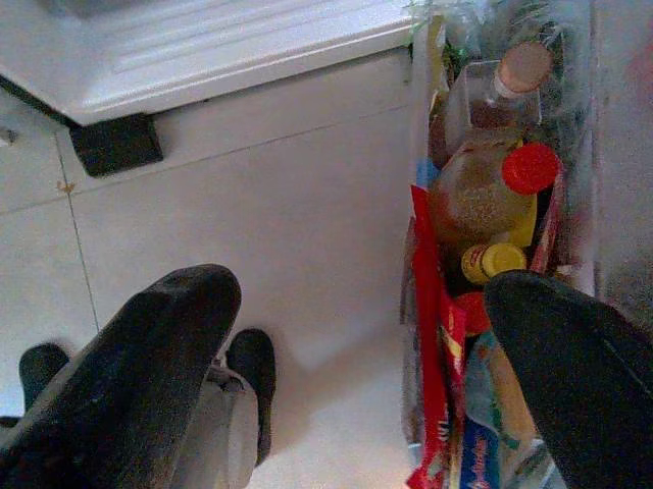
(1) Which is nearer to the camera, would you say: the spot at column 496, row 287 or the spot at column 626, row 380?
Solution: the spot at column 626, row 380
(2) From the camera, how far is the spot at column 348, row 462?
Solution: approximately 61.9cm
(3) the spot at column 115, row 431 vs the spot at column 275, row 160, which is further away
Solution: the spot at column 275, row 160
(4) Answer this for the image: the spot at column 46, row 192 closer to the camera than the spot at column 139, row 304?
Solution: no
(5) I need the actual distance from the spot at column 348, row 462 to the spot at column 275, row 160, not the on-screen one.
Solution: approximately 47.2cm
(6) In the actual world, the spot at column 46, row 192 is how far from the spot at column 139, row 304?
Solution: approximately 70.3cm
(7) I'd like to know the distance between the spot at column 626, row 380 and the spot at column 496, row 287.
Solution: approximately 3.8cm
